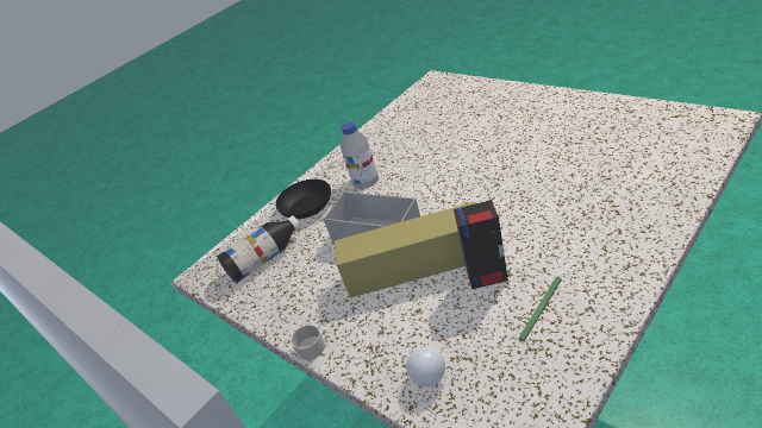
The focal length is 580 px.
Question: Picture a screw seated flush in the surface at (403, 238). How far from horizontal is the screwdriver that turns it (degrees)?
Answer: 90°.

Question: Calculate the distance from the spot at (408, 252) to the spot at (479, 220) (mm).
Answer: 150 millimeters.

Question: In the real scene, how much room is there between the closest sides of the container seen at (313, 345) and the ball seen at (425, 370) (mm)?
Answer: 160 millimeters.

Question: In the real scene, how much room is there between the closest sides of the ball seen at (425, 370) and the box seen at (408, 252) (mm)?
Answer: 176 millimeters.

